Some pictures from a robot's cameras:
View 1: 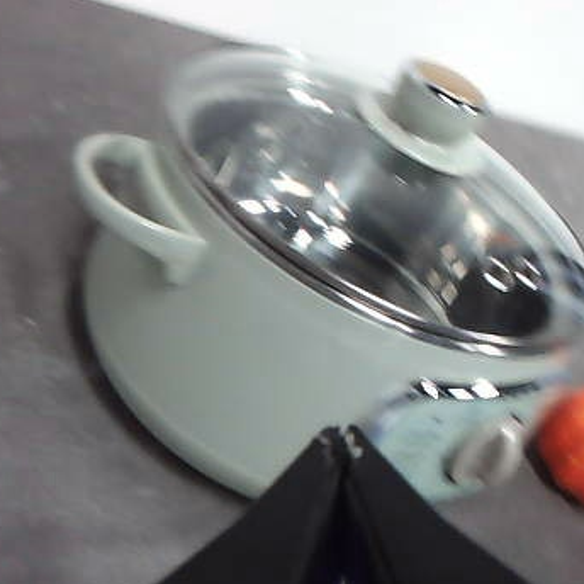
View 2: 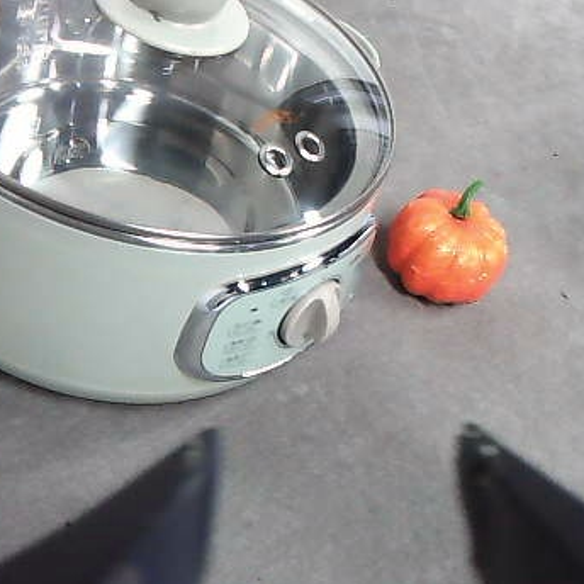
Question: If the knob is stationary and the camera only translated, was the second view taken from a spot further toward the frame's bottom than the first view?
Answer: yes

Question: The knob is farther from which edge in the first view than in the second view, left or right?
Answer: left

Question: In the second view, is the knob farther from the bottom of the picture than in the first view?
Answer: yes

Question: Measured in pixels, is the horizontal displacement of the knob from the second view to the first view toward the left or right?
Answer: right

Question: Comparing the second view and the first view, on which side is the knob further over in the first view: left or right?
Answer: right

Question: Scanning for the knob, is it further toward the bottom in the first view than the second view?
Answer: yes

